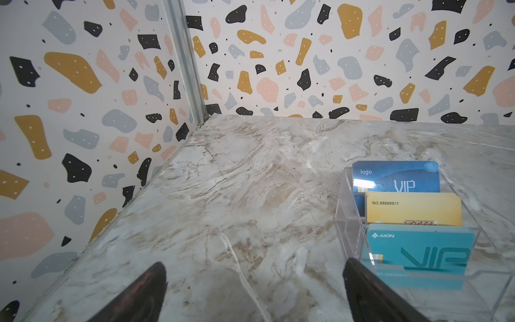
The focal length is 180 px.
1. Is the bright blue credit card at pixel (376, 176) still farther away than 4.3 centimetres along the line the tool tip is pointing? Format: JSON
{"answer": true}
2. How far must I translate sideways so my jaws align with the bright blue credit card at pixel (376, 176) in centimeters? A rough figure will do. Format: JSON Positive means right.
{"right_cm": 13}
